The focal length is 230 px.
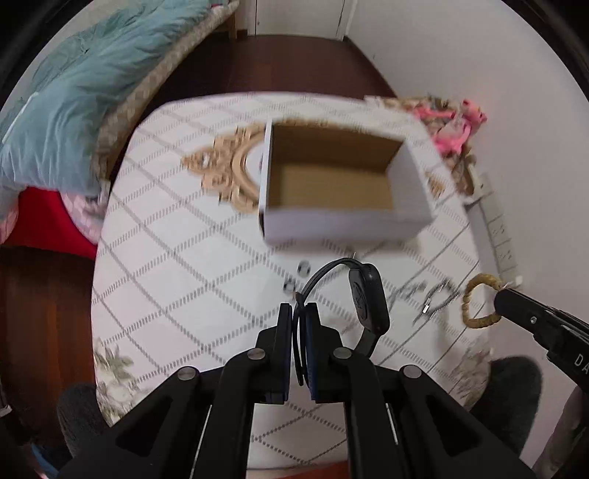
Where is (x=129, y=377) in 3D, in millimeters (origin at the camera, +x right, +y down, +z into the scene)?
(-193, 146, 176)

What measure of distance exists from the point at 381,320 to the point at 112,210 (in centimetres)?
34.7

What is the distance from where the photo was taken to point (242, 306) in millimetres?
224

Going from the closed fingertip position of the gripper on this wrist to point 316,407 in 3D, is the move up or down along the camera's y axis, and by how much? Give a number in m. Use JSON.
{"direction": "down", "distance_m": 0.129}

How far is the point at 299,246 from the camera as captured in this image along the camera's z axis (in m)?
0.252

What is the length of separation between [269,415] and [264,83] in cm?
139.7

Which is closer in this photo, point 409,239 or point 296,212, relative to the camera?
point 296,212

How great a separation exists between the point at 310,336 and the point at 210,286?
0.548 ft

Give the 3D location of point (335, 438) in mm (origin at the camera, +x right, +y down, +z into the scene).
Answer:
(43, 207, 183)

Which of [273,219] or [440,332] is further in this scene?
[440,332]

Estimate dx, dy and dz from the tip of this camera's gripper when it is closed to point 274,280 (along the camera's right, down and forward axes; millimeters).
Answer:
(-23, -3, 106)

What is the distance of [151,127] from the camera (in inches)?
11.67

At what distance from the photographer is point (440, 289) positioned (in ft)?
0.833

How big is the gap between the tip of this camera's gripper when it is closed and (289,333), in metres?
0.037

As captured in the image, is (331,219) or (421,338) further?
(421,338)

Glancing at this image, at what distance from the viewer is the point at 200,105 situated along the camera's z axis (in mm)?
321

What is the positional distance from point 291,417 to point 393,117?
51.0 cm

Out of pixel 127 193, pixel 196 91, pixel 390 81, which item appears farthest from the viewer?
pixel 390 81

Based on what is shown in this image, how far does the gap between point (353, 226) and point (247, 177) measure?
150 millimetres

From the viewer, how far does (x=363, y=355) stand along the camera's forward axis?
0.076 m

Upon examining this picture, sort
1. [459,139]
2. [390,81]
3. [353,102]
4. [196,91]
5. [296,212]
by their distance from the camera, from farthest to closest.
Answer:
[390,81] → [196,91] → [459,139] → [353,102] → [296,212]

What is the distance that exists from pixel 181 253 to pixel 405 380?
244mm

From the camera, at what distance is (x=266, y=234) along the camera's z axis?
0.776ft

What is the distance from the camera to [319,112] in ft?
1.103

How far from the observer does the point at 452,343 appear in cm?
23.0

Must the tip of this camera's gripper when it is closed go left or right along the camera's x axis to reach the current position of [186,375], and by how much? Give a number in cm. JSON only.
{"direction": "left", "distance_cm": 3.8}

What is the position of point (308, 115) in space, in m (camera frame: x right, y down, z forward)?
(0.021, -0.225, 0.331)
